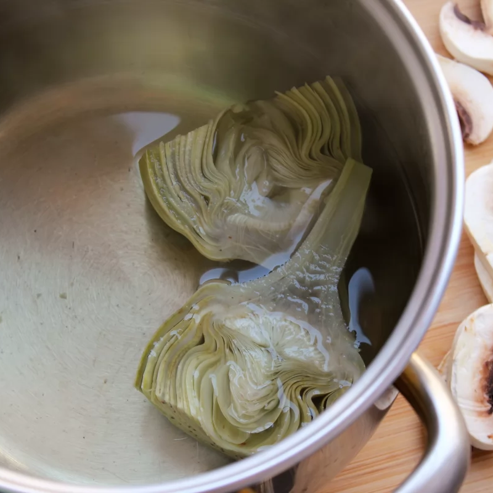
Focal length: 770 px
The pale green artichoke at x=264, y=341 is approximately 0.059 meters in width.
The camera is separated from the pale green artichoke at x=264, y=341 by 0.267 meters.
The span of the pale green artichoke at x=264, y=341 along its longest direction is 0.109 meters.
